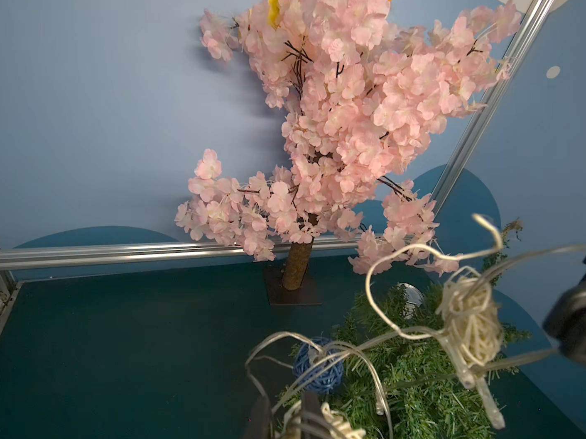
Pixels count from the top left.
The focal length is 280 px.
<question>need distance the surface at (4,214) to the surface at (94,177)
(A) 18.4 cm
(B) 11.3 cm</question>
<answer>A</answer>
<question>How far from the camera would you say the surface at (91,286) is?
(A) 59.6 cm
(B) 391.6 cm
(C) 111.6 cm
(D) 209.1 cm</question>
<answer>A</answer>
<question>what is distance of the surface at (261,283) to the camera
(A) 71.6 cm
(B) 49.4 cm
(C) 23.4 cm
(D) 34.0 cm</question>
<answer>A</answer>
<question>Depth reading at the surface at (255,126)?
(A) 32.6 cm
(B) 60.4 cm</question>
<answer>B</answer>
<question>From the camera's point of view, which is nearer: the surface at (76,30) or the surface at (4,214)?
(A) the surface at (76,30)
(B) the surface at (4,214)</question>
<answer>A</answer>
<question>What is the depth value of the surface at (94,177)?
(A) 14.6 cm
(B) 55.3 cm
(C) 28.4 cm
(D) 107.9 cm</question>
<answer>B</answer>
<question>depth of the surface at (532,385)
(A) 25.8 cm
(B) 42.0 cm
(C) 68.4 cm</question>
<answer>C</answer>
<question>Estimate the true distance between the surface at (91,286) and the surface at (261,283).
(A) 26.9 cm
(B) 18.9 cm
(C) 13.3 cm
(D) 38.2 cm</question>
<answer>D</answer>
